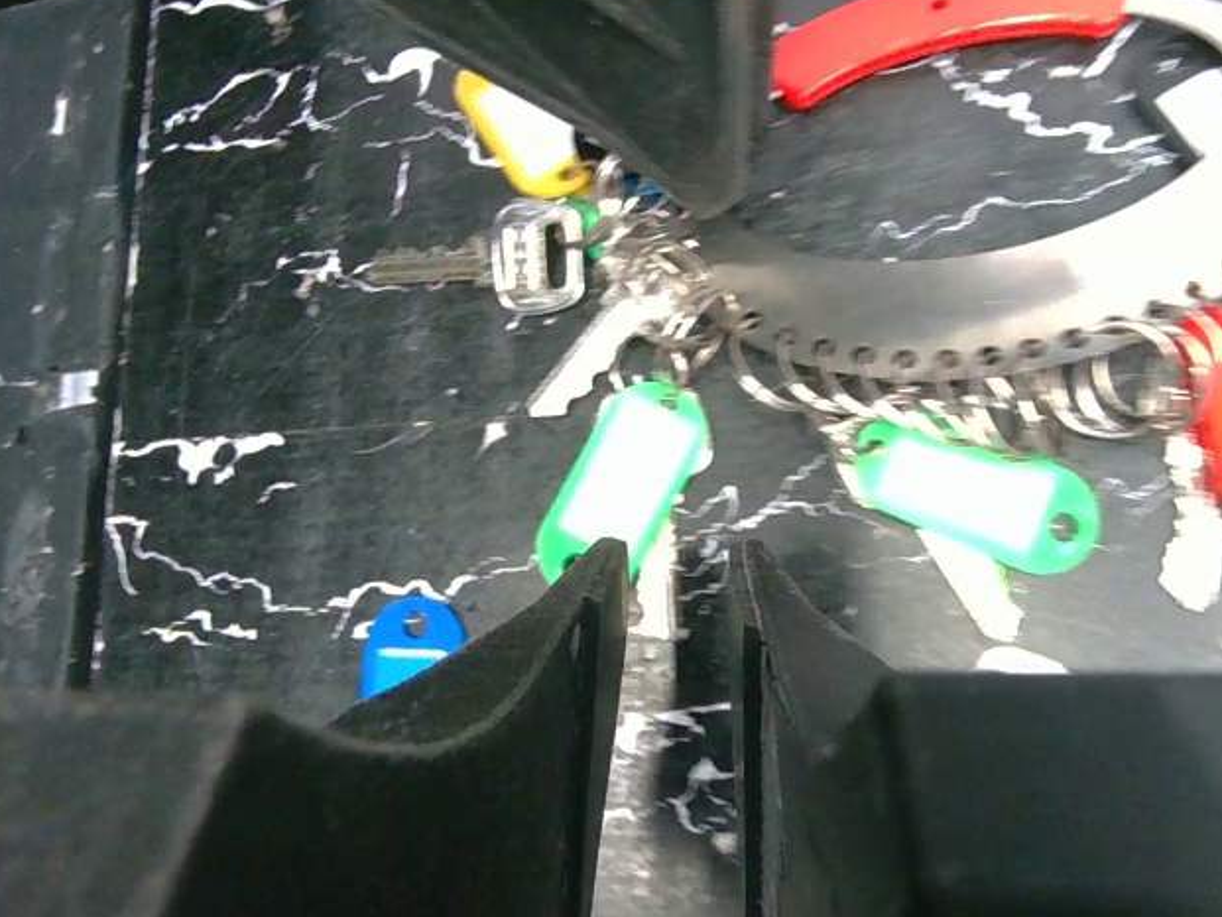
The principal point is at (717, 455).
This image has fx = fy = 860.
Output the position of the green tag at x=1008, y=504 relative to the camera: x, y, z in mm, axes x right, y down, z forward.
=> (56, 9, 163)
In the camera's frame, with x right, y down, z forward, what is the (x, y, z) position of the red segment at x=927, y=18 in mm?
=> (46, -95, 184)
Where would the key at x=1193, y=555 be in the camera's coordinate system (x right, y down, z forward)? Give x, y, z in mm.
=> (91, 19, 163)
